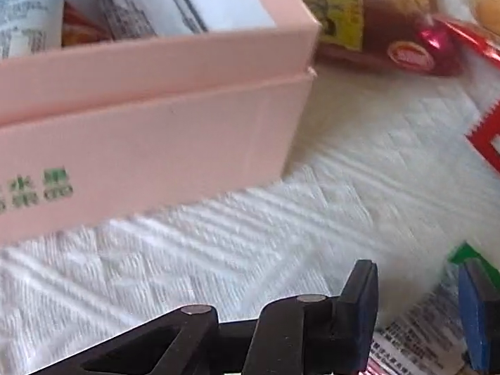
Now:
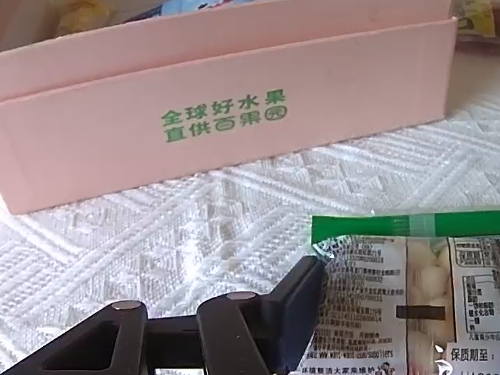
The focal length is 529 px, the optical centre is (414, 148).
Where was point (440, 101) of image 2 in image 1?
[279, 162]
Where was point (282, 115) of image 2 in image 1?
[67, 194]
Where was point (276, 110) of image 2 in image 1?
[58, 190]
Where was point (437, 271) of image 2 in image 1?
out of view
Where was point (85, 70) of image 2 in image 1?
out of view
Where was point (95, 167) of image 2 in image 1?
out of view
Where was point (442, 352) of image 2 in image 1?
out of view
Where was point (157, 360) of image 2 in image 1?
on the gripper
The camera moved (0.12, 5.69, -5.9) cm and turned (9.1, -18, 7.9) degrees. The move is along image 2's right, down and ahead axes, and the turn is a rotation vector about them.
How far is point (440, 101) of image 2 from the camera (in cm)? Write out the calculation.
Match in image 1: (279, 162)
Lens distortion: small
Corrected for the turn = (279, 162) rotated by (-9.1, 18, -7.9) degrees = (456, 253)
Shift in y = 253 - 101 = 152 px
Pixels from centre = 253 - 148 = 105 px
Depth = (focal length × move down - pixels from centre × move ahead) / shift = (529 × 5.69 - 105 × (-5.9)) / 152 = (3010.01 - (-619.5)) / 152 = 3629.51 / 152 = 23.9 cm
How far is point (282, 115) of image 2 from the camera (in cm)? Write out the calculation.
Match in image 1: (67, 194)
Lens distortion: too large to triangulate
Depth by eye ≈ 20.1 cm
